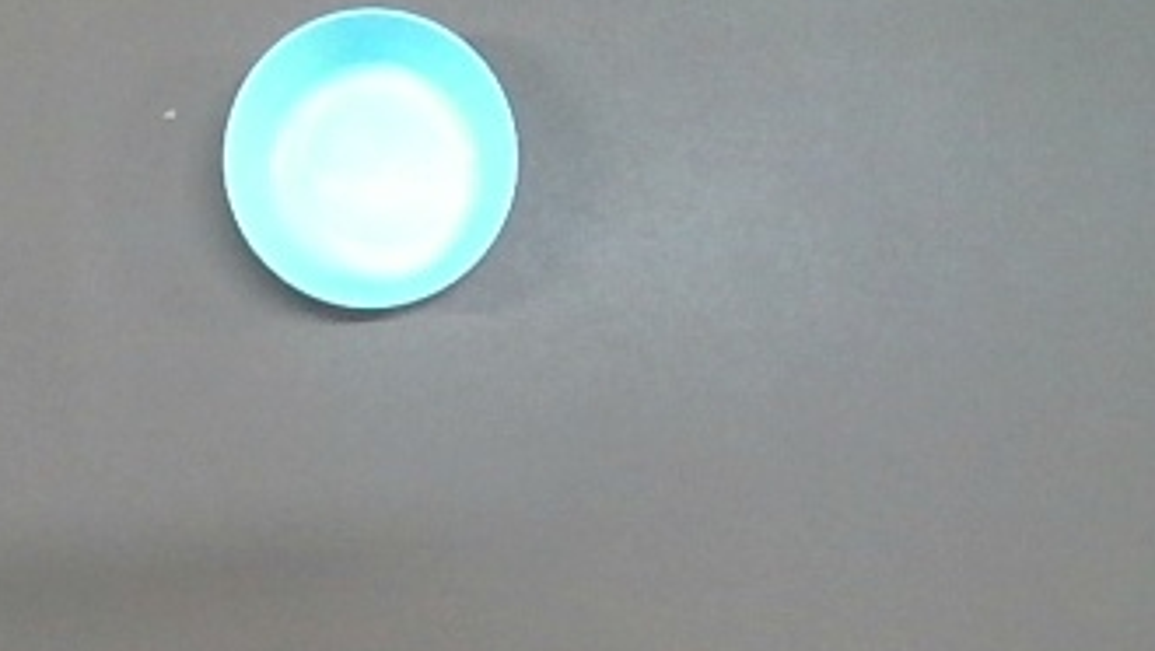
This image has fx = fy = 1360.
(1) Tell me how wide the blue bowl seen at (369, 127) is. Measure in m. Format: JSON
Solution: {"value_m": 0.123}
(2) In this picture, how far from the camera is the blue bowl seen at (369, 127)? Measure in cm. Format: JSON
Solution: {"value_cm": 58.9}
